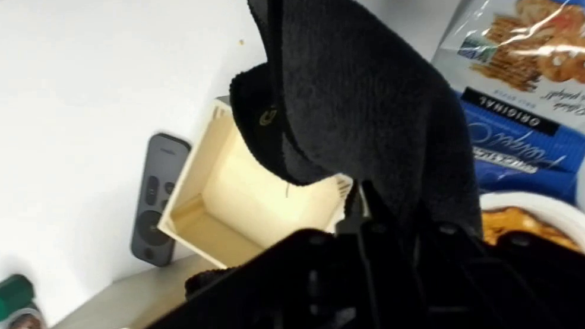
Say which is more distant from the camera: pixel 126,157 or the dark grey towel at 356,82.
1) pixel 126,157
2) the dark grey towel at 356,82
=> 1) pixel 126,157
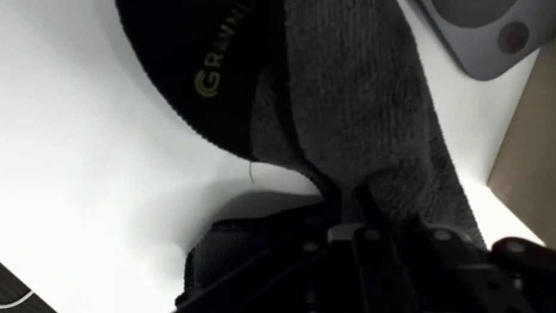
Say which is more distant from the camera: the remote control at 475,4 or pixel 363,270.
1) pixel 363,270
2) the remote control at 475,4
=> 2) the remote control at 475,4
